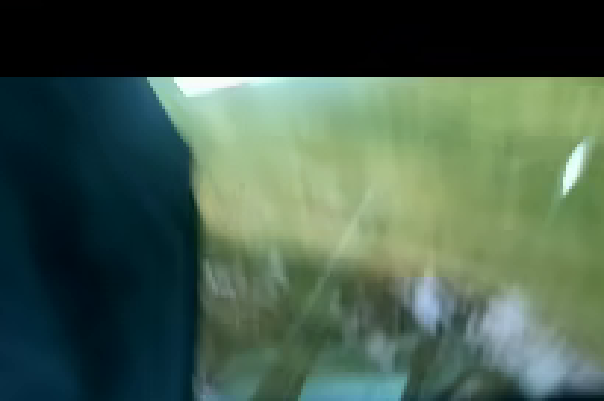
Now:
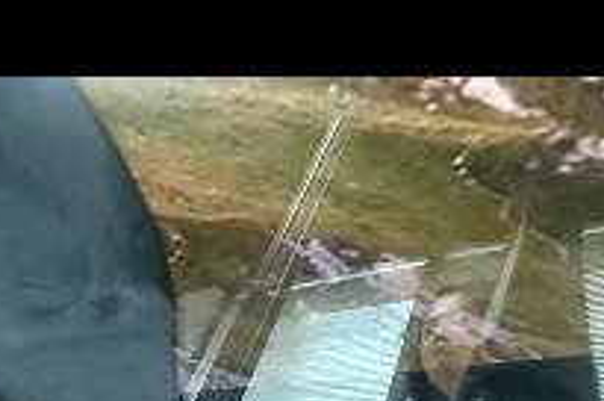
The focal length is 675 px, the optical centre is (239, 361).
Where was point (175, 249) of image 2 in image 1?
moved
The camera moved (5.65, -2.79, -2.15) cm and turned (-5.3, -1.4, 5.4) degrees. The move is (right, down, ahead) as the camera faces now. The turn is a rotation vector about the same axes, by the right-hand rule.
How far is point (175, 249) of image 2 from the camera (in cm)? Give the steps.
In image 1: it moved, so can't triangulate
Depth by eye: about 25.2 cm
